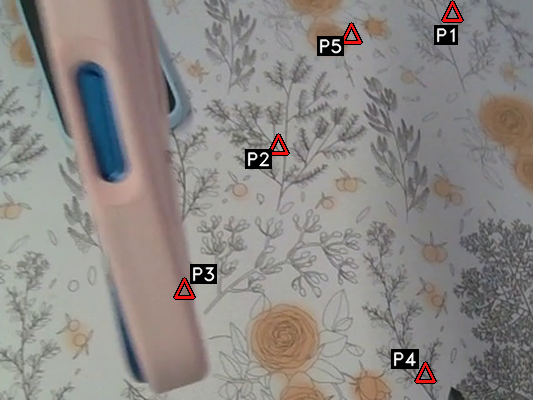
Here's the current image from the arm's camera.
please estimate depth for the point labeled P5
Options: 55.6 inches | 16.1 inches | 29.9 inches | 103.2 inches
16.1 inches

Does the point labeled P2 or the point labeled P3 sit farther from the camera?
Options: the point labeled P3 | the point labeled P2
the point labeled P2

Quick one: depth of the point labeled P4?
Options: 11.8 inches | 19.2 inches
11.8 inches

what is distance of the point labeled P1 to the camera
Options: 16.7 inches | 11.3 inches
16.7 inches

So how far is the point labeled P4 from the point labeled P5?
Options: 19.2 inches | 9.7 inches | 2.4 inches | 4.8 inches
9.7 inches

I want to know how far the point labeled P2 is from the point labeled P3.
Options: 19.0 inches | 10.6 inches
10.6 inches

